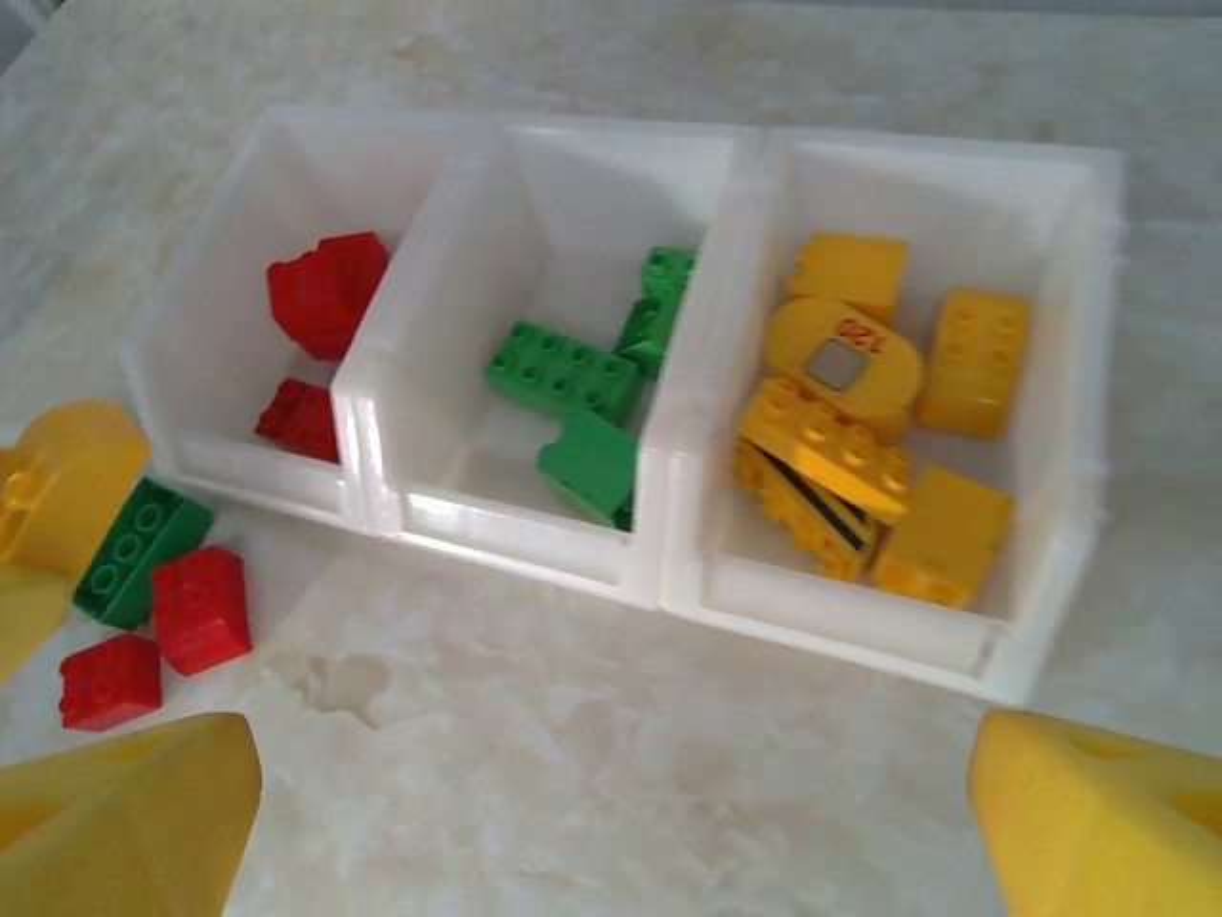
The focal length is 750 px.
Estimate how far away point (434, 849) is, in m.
0.28
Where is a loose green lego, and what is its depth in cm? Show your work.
Position in the image: (134, 551)
Endpoints: (100, 621), (181, 493)
Size in pixels = sqrt((181 - 100)**2 + (621 - 493)**2) = 151 px
True size ~ 6.3 cm
Distance from the camera = focal length * true size / size in pixels = 750 * 6.3 / 151 = 31.3 cm
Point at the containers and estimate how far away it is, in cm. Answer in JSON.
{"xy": [841, 640], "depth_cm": 24.5}
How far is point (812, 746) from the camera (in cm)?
26.6
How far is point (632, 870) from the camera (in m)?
0.26
